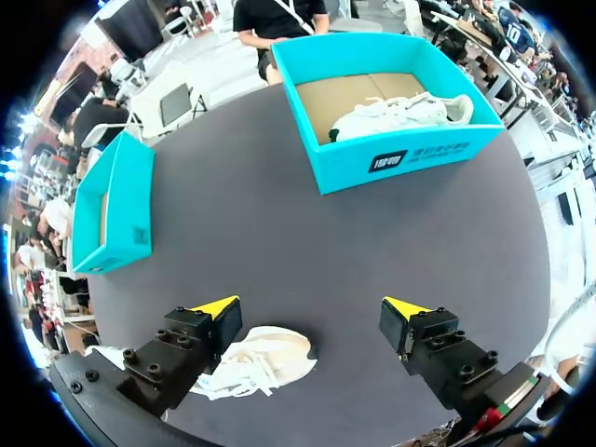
So is the spot at <308, 284> further from the camera than 20 inches, would you say? (Y/N) -> N.
Say the depth of the spot at <196, 180>. [inches] -> 14.4 inches.
When you look at this photo, can you tell me which of the two, the spot at <191, 98> or the spot at <345, 302>, is positioned farther away from the camera that took it? -> The spot at <191, 98>.
distance from camera to the spot at <385, 216>, in inches? -> 12.5 inches.
